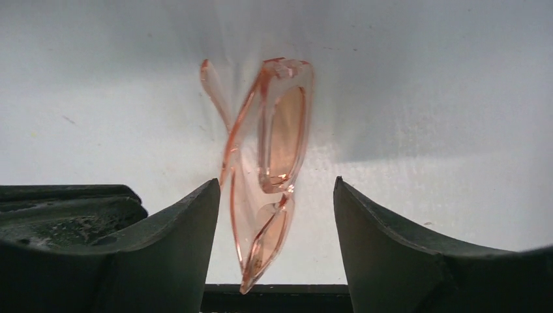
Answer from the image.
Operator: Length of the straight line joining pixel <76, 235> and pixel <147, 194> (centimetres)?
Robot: ~12.6 centimetres
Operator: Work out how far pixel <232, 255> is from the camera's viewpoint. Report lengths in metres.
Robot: ~0.226 metres
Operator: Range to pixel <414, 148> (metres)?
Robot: ~0.150 metres
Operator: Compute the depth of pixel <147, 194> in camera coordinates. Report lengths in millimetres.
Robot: ~214 millimetres
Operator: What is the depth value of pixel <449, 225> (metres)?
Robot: ~0.168 metres
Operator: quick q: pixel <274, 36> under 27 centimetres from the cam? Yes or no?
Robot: yes
